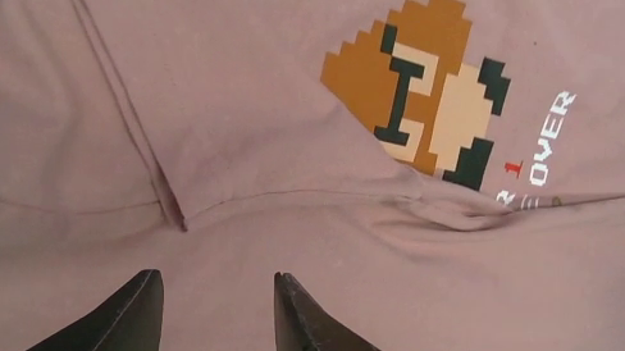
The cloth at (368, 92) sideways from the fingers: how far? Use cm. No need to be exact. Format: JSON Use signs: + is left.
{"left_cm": -7}
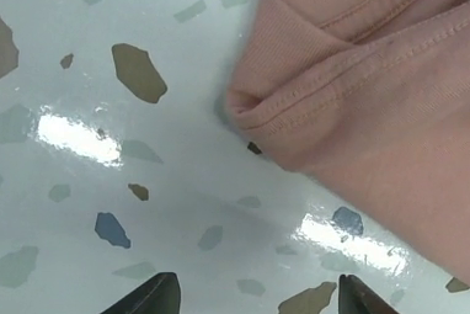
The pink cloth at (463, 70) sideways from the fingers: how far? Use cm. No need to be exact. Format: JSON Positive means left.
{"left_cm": -6}
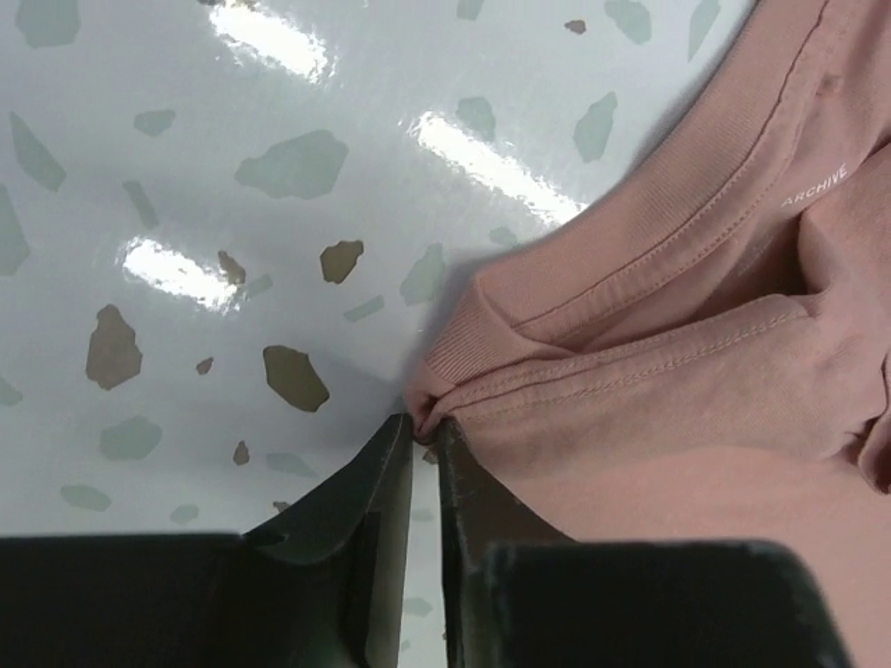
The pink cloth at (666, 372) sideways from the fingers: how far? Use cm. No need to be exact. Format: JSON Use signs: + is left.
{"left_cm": -6}
